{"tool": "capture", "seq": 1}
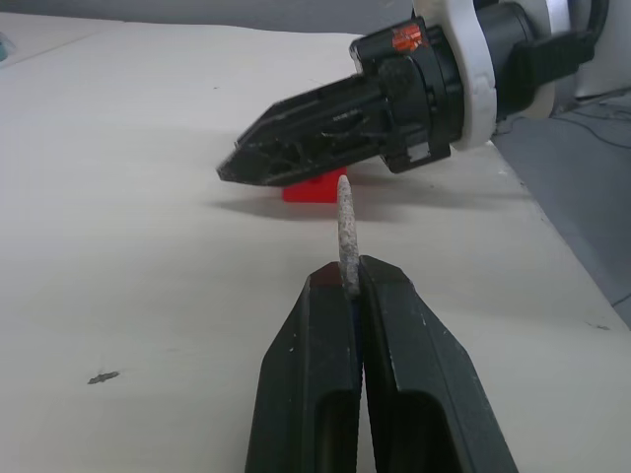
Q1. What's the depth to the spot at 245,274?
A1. About 145 mm from the camera.

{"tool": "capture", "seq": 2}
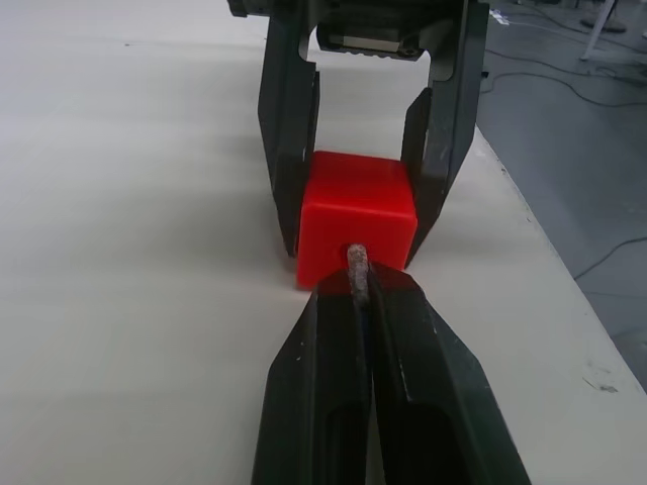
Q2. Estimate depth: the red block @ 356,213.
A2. Its depth is about 106 mm.

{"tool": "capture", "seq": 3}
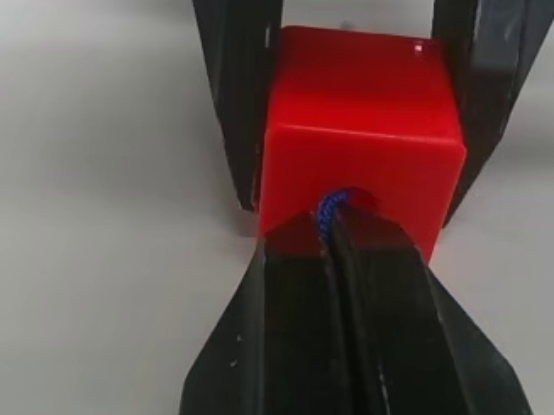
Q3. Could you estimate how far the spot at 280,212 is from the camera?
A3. Somewhere near 108 mm.

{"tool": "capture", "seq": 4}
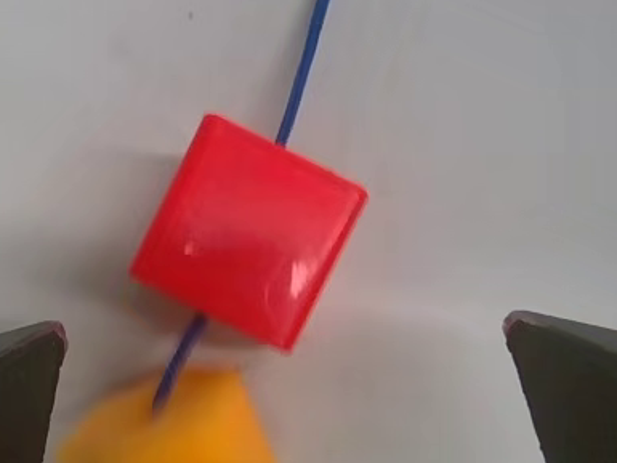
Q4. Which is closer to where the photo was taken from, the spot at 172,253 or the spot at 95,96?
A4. That's the spot at 172,253.

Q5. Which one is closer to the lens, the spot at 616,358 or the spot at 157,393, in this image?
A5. That's the spot at 616,358.

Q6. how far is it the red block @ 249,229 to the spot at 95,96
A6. Around 48 mm.

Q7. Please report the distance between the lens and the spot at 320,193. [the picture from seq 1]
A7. Roughly 181 mm.

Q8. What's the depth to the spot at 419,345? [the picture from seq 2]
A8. 66 mm from the camera.

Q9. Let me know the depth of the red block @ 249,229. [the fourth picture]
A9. Around 95 mm.

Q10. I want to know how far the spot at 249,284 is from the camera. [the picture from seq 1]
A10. Approximately 141 mm.

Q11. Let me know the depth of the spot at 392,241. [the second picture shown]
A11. Estimated at 111 mm.

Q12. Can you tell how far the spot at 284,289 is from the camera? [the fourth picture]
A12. Estimated at 95 mm.

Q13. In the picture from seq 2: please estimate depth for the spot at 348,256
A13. I'd estimate 110 mm.

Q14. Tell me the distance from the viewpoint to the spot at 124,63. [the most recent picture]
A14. 121 mm, roughly.

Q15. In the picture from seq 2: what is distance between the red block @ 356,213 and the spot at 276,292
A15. roughly 36 mm

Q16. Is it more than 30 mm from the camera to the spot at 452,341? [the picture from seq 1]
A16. Yep.

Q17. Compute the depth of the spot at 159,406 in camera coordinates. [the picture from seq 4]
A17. About 105 mm.

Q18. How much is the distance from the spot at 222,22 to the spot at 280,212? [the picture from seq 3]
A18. Somewhere around 31 mm.

